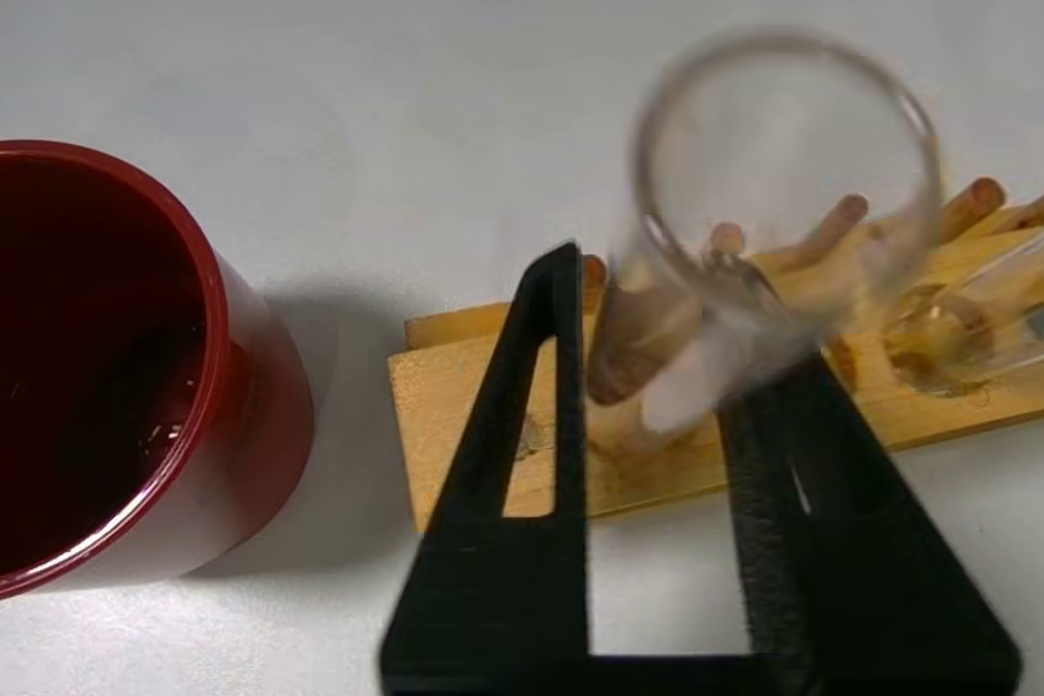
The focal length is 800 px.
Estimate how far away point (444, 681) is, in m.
0.07
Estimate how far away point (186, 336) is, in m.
0.23
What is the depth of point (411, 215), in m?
0.25
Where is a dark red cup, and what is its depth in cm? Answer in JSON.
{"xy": [13, 379], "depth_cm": 19.2}
